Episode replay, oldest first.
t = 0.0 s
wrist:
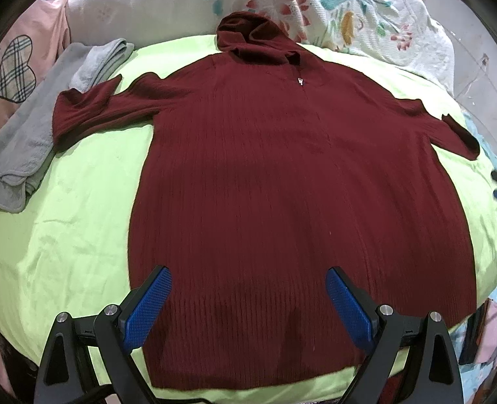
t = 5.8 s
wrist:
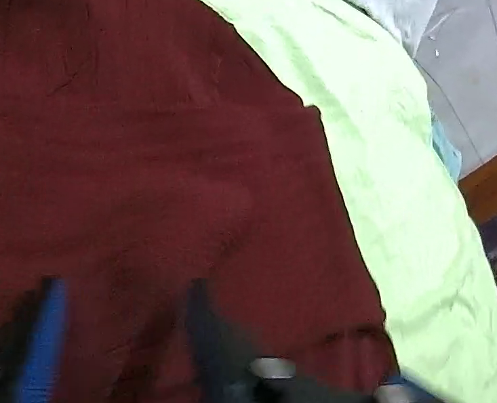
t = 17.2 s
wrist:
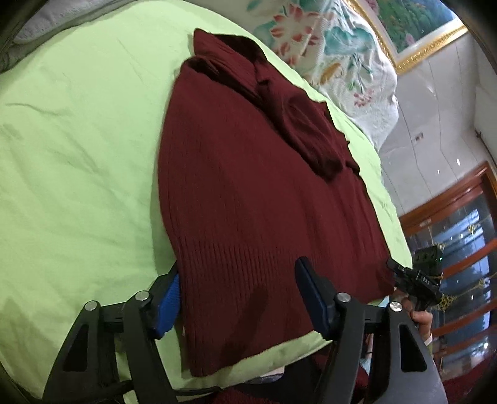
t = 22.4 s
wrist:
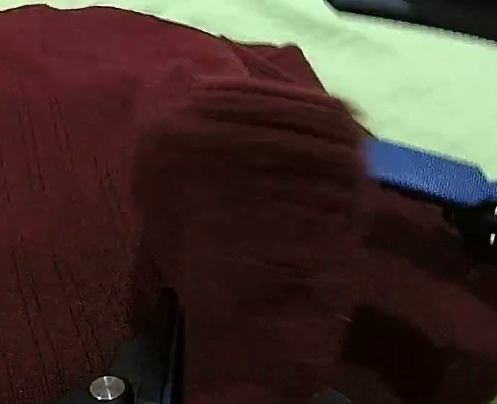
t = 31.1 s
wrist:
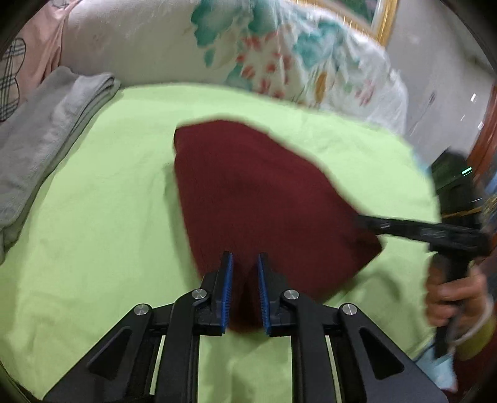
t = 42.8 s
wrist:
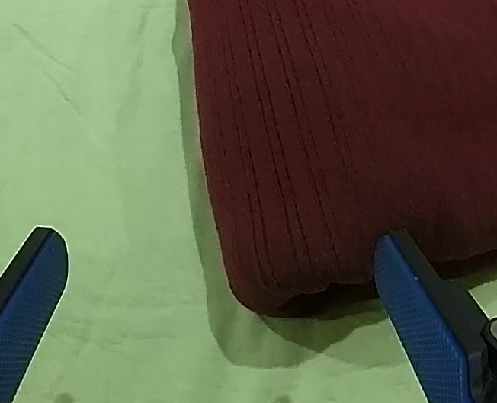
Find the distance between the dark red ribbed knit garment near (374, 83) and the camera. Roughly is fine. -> Around 20 cm
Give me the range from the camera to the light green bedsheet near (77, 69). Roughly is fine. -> Around 31 cm
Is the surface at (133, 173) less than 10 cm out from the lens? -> No
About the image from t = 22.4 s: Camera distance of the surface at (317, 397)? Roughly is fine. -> Around 8 cm
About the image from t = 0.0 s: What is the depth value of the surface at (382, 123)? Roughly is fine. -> Around 32 cm
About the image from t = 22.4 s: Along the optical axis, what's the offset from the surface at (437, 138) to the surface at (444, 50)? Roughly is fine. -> Around 11 cm
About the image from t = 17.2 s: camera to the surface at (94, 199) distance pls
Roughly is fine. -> Around 9 cm
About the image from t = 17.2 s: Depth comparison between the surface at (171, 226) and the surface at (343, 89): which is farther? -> The surface at (343, 89)
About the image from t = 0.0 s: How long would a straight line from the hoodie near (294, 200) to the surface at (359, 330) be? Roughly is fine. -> Around 16 cm
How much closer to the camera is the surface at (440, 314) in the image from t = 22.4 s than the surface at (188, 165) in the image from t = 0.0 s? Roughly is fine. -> 10 cm
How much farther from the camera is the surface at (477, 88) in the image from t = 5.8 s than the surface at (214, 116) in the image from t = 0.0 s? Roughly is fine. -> 162 cm
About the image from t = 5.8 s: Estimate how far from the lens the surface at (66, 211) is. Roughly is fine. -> Around 13 cm
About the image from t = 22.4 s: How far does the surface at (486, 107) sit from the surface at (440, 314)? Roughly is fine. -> Around 28 cm
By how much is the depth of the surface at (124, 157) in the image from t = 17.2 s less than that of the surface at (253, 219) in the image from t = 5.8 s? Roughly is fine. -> 7 cm
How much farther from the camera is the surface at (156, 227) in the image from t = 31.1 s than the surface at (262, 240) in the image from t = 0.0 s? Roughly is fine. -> 3 cm
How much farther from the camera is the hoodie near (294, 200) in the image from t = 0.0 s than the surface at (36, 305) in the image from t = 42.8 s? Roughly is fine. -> 11 cm
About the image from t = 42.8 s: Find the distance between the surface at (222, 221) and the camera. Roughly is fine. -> Around 20 cm
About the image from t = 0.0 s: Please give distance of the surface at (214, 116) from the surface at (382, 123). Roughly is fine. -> Around 32 cm
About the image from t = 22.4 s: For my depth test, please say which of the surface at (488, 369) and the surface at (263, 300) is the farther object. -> The surface at (488, 369)
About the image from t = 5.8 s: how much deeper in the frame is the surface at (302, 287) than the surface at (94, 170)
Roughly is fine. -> Around 6 cm
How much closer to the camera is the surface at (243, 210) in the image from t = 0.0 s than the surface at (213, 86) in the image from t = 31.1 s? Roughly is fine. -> 33 cm
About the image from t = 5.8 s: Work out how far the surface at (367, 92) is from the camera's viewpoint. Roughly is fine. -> Around 55 cm
